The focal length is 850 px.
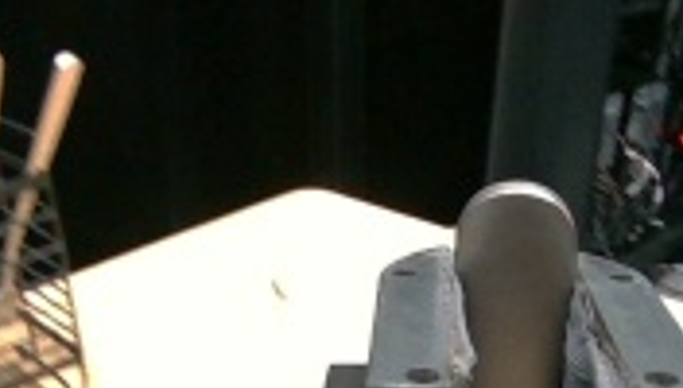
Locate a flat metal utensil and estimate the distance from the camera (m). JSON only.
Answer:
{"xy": [510, 246], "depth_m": 0.091}

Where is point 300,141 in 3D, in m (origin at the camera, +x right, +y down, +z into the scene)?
(-0.073, -0.097, 1.667)

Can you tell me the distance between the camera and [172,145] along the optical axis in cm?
144.3

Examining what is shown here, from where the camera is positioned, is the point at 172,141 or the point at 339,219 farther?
the point at 172,141

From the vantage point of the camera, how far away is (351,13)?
156.4 cm

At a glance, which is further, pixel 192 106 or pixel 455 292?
pixel 192 106

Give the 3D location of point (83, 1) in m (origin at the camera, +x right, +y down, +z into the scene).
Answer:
(-0.354, -0.263, 1.260)

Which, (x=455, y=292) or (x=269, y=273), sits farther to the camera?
(x=269, y=273)

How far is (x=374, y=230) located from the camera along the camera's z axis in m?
0.68

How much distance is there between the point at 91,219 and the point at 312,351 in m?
0.89

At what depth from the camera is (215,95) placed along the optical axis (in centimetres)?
149.6

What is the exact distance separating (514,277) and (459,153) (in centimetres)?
155.0

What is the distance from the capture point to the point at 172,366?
50.2cm

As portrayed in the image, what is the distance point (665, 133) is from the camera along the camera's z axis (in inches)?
77.13

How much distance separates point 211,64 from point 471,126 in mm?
482

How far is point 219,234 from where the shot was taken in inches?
26.88

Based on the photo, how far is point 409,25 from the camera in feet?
5.20

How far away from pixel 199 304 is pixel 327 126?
106.7 centimetres
